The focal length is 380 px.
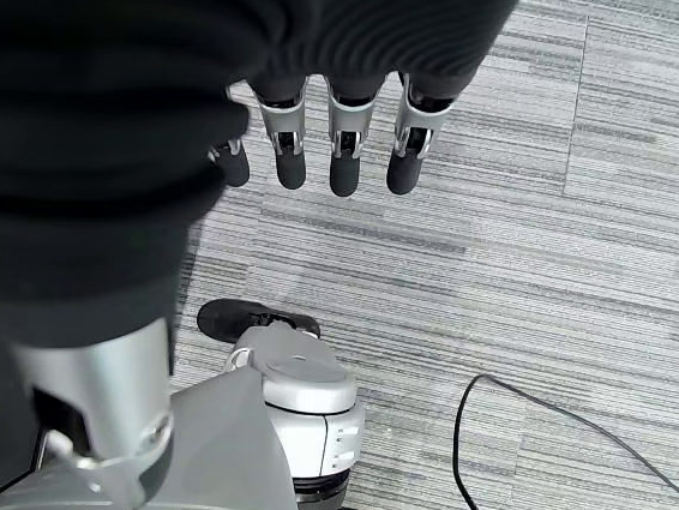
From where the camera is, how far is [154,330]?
0.245ft

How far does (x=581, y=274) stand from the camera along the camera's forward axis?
611mm

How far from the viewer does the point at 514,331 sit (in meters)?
0.596

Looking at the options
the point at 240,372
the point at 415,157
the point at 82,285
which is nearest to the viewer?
the point at 82,285

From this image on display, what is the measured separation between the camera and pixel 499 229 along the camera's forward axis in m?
0.614

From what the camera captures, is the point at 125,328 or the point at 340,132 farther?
the point at 340,132

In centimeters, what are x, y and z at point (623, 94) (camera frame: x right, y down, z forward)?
(45.0, -25.5, 64.8)

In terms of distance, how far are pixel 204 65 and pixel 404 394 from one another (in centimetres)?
58.6

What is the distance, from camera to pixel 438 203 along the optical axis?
615 millimetres

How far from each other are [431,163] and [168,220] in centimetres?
60.1

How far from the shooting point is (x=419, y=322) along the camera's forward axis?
1.942ft

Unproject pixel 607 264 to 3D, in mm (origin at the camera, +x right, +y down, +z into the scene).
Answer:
(411, 16, 614)

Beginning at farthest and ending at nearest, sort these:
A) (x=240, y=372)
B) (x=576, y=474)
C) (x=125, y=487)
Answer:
(x=576, y=474), (x=240, y=372), (x=125, y=487)

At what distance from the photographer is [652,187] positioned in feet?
2.073

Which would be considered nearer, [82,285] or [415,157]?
[82,285]

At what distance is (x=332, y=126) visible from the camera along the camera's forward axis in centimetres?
16.4

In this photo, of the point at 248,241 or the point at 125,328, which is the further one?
the point at 248,241

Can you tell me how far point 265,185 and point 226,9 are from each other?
56.8 centimetres

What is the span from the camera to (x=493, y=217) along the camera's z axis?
61.6 cm

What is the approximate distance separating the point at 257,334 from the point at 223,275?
0.927 ft

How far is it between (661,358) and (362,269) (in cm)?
47.1

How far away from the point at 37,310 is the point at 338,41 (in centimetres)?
7.2

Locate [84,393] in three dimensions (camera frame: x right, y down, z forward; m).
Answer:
(-0.051, 0.027, 0.072)
